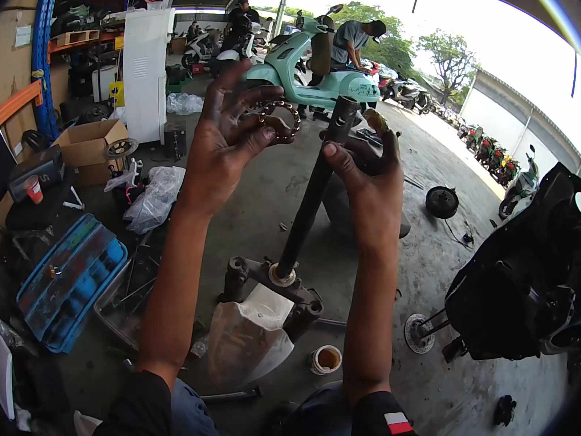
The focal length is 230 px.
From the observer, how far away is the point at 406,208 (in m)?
1.650

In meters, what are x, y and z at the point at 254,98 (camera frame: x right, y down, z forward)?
(-0.039, -0.133, 0.222)

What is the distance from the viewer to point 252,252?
1.022 metres

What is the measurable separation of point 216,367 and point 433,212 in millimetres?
1985

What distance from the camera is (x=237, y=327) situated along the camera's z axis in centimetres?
48.0

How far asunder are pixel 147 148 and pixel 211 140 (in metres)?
1.094

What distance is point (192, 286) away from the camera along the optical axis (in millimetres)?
260

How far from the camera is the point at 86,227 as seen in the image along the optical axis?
60.1 cm

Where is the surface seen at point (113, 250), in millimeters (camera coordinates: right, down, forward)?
(-663, 127, 641)

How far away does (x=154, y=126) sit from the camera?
1233 mm

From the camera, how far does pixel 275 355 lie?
47.8cm

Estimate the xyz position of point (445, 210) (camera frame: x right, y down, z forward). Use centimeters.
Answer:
(131.9, -6.1, 156.4)

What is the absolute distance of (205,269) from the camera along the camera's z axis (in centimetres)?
91.6

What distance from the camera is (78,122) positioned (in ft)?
4.241

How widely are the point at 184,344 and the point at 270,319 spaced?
0.281 m

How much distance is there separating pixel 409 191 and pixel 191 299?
6.842 feet

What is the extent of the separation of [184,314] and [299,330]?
288 mm

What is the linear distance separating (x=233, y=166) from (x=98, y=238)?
0.769 meters
